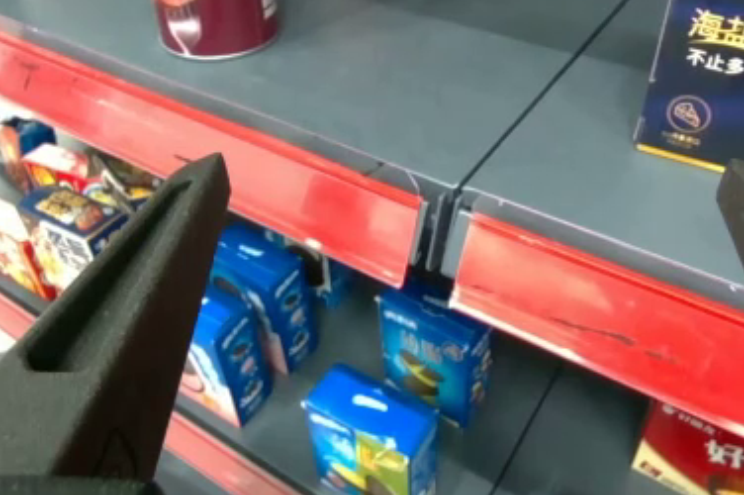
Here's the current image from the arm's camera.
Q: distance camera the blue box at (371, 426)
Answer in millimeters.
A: 510 mm
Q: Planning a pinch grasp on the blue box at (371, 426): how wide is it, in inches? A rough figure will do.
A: 5 in
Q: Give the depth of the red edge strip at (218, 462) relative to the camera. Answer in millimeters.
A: 649 mm
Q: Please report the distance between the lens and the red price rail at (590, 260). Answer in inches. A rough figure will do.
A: 10 in
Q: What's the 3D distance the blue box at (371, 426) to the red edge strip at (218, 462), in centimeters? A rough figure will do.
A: 23 cm
